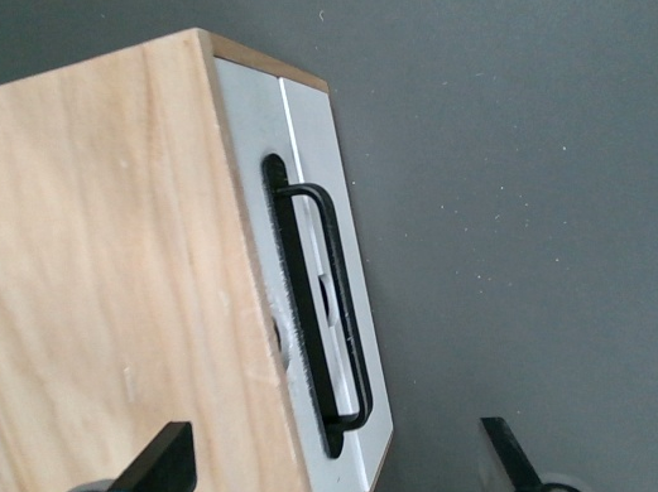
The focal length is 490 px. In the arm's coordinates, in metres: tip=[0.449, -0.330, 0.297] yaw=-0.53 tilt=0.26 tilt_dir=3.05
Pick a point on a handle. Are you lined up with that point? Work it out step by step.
Handle: pixel (282, 191)
Where the gripper would land: (434, 269)
Offset right in the picture ≈ -0.075 m
Offset up in the picture ≈ 0.081 m
Picture right, in the arm's axes = (cos(yaw), sin(yaw)) = (cos(-0.53), sin(-0.53)) = (0.863, -0.506)
Picture up, in the arm's axes = (-sin(yaw), cos(yaw)) = (0.506, 0.863)
Move = offset right × picture right + offset up × picture up = -0.075 × (0.863, -0.506) + 0.081 × (0.506, 0.863) = (-0.024, 0.108) m
Target = tip + move = (0.449, -0.330) + (-0.024, 0.108) = (0.425, -0.222) m
Distance to move = √((-0.024)² + 0.108²) = 0.111 m
Lined up (within 0.02 m)? 0.111 ≥ 0.02, so no
